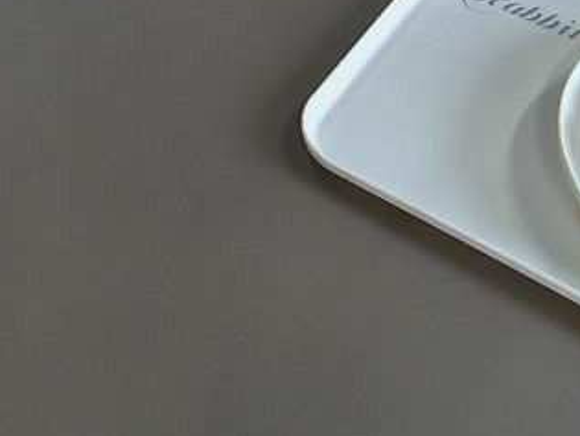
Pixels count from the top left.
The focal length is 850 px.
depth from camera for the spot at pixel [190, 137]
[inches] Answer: Roughly 19 inches
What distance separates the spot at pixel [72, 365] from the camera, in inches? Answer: Roughly 16 inches
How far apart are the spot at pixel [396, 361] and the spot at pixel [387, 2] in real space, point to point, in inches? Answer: Roughly 9 inches
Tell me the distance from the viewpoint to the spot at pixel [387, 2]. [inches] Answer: Roughly 21 inches
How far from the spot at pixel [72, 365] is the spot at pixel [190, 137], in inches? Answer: Roughly 6 inches
